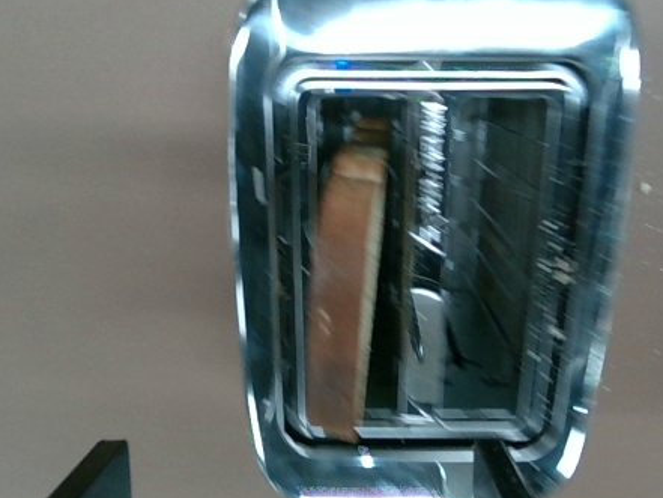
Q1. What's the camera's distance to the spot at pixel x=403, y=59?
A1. 20.1 cm or so.

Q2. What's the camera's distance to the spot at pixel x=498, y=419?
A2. 25.5 cm or so.

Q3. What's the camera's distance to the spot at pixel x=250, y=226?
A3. 22.3 cm or so.

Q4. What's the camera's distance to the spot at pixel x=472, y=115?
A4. 21.3 cm or so.

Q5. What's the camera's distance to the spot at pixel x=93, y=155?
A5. 39.9 cm or so.

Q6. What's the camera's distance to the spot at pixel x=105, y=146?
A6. 39.7 cm or so.

